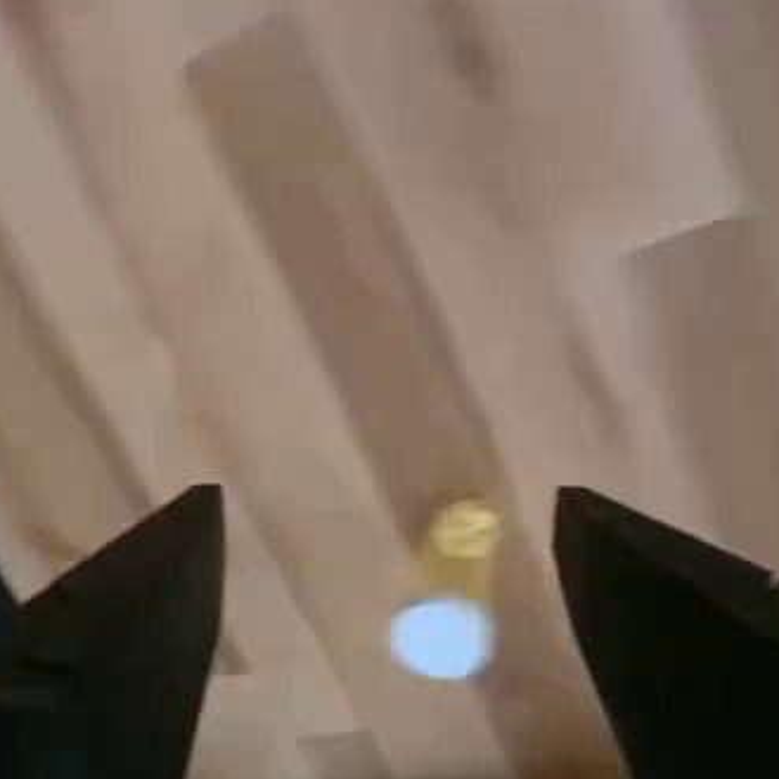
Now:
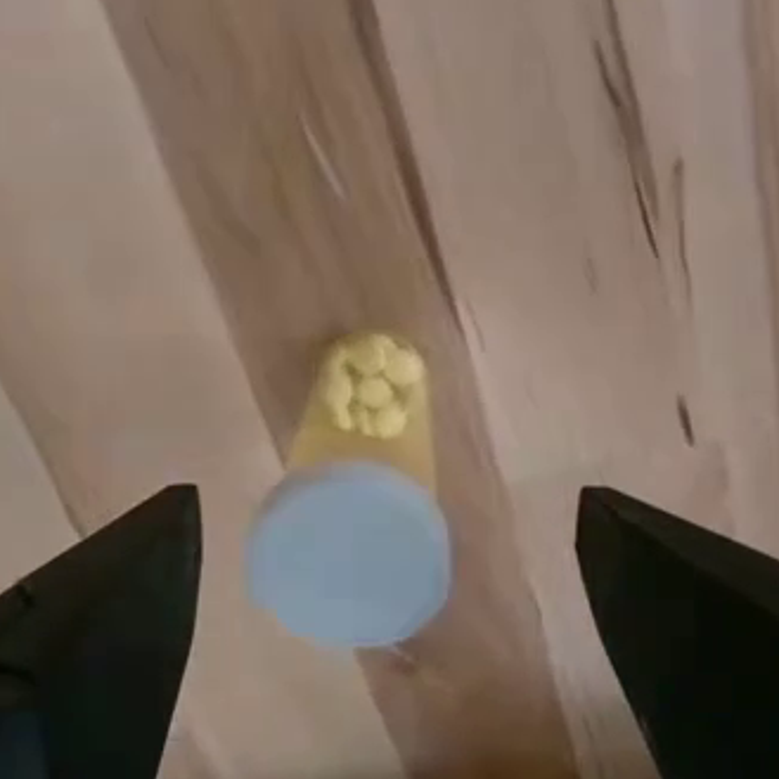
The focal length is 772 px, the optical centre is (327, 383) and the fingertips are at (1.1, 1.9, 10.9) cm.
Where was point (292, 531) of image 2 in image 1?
[421, 611]
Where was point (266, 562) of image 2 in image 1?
[406, 631]
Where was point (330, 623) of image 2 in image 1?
[442, 664]
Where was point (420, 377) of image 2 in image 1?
[491, 524]
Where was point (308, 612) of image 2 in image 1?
[430, 657]
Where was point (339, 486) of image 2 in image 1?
[442, 593]
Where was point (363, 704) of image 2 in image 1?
[478, 720]
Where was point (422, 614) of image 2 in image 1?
[491, 659]
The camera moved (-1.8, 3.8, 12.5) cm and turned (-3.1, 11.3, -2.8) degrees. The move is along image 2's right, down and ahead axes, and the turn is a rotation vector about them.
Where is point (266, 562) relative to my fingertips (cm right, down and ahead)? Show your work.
Same point in image 1: (406, 631)
Lens distortion: small, but the point shifts too little to triangulate reliably
Estimated depth ≈ 12.7 cm
Right of the camera = (x − centre x) × depth / focal length = (266 − 327) × 12.7 / 772 = -1.0 cm
Down from the camera = (y − centre y) × depth / focal length = (562 − 383) × 12.7 / 772 = 2.9 cm
From the fingertips = (right, down, depth) − fingertips = (-1.0, 2.9, 12.7) − (1.1, 1.9, 10.9) = (-2.1, 1.0, 1.8) cm
Between the fingers? maybe
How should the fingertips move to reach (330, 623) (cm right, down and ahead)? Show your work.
Same point in image 1: (442, 664)
Lens distortion: small
With the camera's turn undone = (442, 664) rotated by (3.1, -11.3, 2.8) degrees = (276, 617)
Parallax in x = 276 − 330 = -54 px
Pixels from centre = 276 − 327 = -51 px
Depth = (focal length × move right − pixels from centre × move ahead) / parallax = (772 × (-1.8) − (-51) × 12.5) / (-54) = (-1389.6 − (-637.5)) / (-54) = -752.1 / (-54) = 13.9 cm
Right of the camera = (x − centre x) × depth / focal length = (330 − 327) × 13.9 / 772 = 0.1 cm
Down from the camera = (y − centre y) × depth / focal length = (623 − 383) × 13.9 / 772 = 4.3 cm
From the fingertips = (right, down, depth) − fingertips = (0.1, 4.3, 13.9) − (1.1, 1.9, 10.9) = (-1.0, 2.4, 3.0) cm
Between the fingers? no
